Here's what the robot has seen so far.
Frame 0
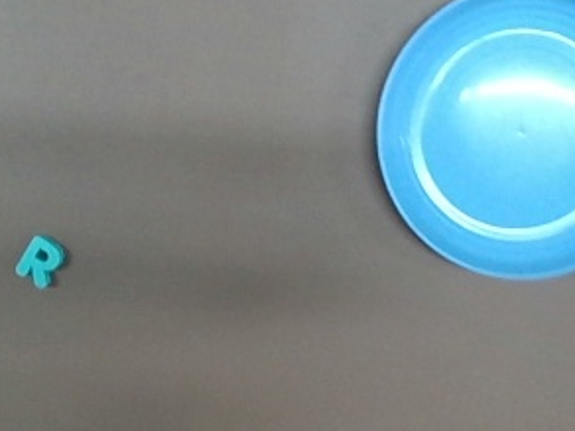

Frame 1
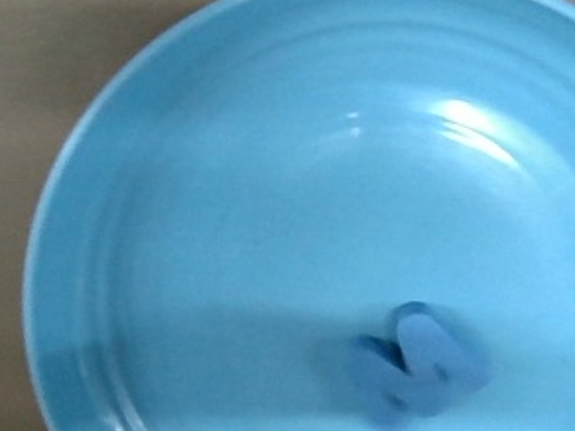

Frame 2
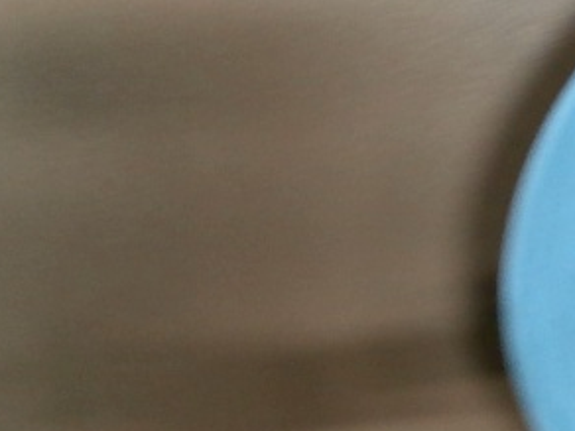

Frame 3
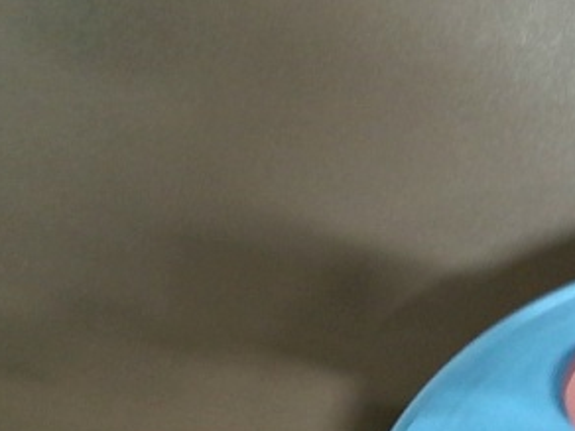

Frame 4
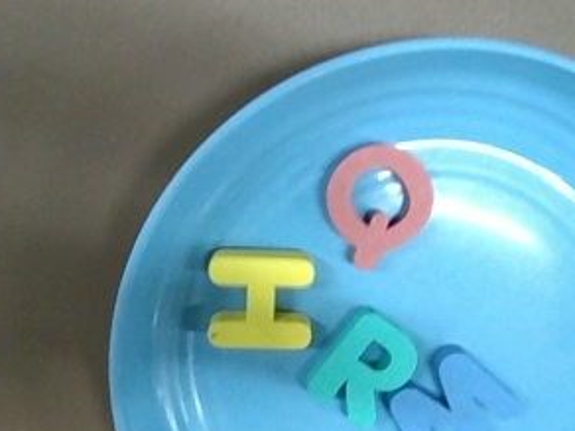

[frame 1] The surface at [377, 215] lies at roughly 21.4 centimetres from the camera.
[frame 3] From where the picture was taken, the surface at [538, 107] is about 19.0 centimetres away.
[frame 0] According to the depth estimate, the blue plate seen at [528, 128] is 51.2 centimetres from the camera.
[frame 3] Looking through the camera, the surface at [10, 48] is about 20.5 centimetres away.
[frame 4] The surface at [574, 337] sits 24.1 centimetres from the camera.
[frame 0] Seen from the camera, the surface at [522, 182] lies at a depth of 51.8 centimetres.
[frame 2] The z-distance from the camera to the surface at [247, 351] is 22.9 centimetres.
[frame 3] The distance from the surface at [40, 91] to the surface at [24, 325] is 6.8 centimetres.
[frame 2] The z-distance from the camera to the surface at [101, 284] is 22.8 centimetres.
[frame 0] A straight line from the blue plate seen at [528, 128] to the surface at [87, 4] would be 31.7 centimetres long.
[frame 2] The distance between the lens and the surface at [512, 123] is 20.6 centimetres.
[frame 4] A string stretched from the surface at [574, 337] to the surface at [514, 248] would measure 3.7 centimetres.
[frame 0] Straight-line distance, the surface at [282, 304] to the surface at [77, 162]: 18.0 centimetres.
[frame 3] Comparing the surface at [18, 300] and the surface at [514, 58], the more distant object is the surface at [18, 300].
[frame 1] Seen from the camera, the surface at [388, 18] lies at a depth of 19.4 centimetres.
